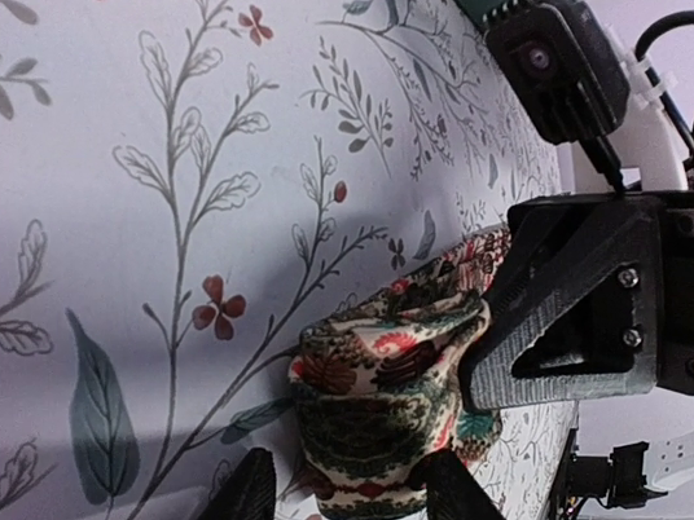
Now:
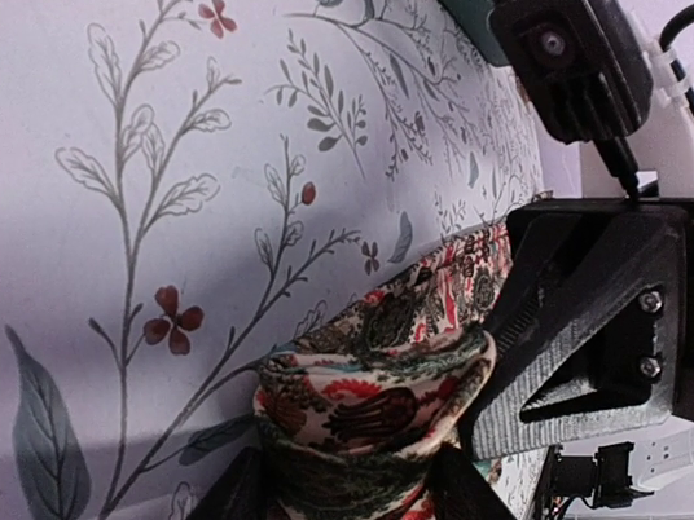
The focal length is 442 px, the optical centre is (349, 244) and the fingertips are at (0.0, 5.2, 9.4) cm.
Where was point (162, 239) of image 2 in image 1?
[209, 232]
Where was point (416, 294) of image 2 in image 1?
[438, 285]
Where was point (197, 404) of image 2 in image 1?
[238, 386]
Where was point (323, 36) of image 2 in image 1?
[351, 43]
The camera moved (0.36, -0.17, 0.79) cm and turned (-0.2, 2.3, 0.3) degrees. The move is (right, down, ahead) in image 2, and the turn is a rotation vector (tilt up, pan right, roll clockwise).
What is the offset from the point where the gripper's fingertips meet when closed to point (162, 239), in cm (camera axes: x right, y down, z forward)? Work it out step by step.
In image 1: (209, 232)
Lens distortion: too large to triangulate
Depth by eye: about 8.3 cm
Right of the camera: about -3.8 cm
Down from the camera: about -0.1 cm
From the fingertips = (right, down, depth) - fingertips = (-3.8, -0.1, 8.3) - (0.0, 5.2, 9.4) = (-3.8, -5.3, -1.1) cm
Would the fingertips close on that exact spot? no
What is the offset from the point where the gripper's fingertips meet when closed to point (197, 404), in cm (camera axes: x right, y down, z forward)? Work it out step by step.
In image 1: (238, 386)
Lens distortion: too large to triangulate
Depth by eye: about 8.5 cm
Right of the camera: about -3.2 cm
Down from the camera: about 3.4 cm
From the fingertips = (right, down, depth) - fingertips = (-3.2, 3.4, 8.5) - (0.0, 5.2, 9.4) = (-3.2, -1.8, -0.9) cm
Would the fingertips close on that exact spot? no
